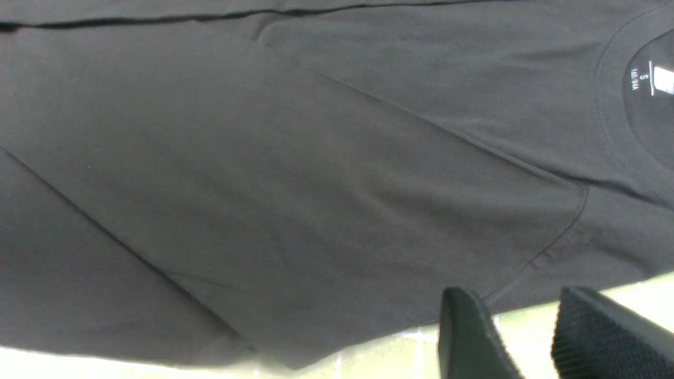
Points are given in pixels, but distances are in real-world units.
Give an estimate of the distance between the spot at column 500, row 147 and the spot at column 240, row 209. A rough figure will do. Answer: 19 cm
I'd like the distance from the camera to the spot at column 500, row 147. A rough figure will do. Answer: 35 cm
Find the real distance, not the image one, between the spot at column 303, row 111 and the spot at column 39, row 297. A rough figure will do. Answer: 21 cm
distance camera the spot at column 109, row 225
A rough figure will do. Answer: 31 cm
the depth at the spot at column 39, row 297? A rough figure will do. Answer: 29 cm
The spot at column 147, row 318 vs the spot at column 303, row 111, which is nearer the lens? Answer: the spot at column 147, row 318
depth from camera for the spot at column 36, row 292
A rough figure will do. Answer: 29 cm
